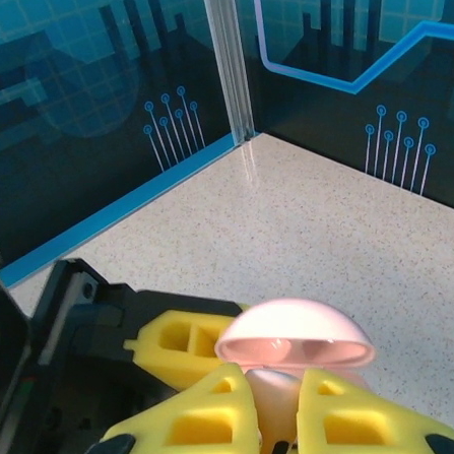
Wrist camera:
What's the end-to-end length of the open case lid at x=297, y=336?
About 1.6 inches.

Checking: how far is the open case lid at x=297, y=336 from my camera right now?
Somewhere near 4.3 inches.

